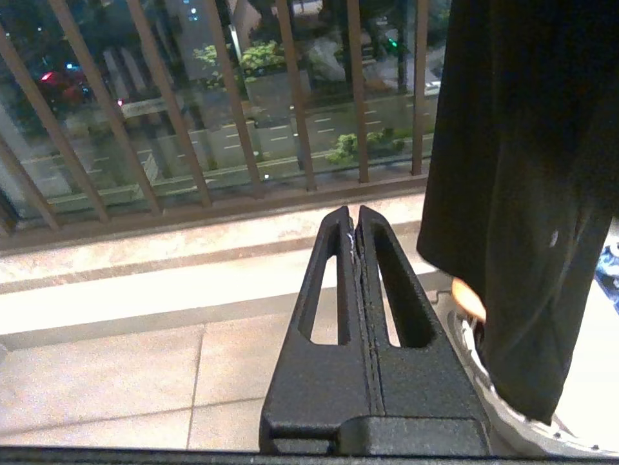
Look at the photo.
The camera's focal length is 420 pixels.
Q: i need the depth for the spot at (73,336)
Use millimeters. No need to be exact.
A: 1143
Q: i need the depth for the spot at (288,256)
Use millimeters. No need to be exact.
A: 1015
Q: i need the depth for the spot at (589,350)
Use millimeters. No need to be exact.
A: 614
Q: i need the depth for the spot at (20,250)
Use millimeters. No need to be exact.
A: 1025
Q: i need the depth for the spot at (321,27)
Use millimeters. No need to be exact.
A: 786
